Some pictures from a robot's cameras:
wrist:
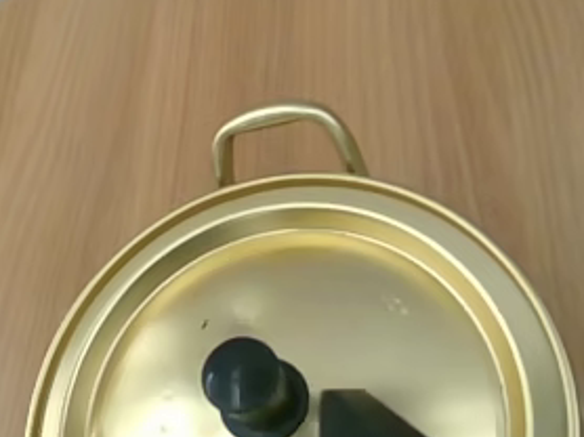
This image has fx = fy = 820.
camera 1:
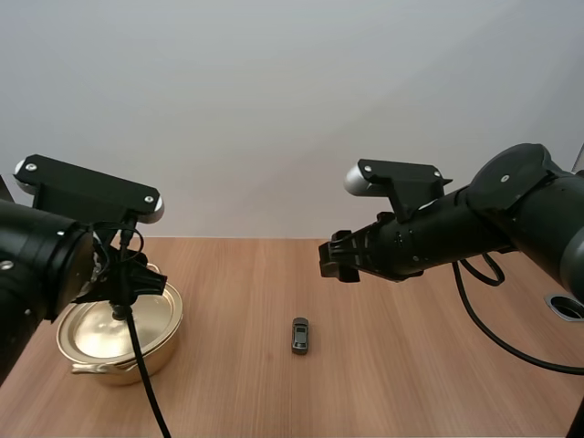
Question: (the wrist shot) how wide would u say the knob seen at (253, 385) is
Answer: About 3.3 centimetres.

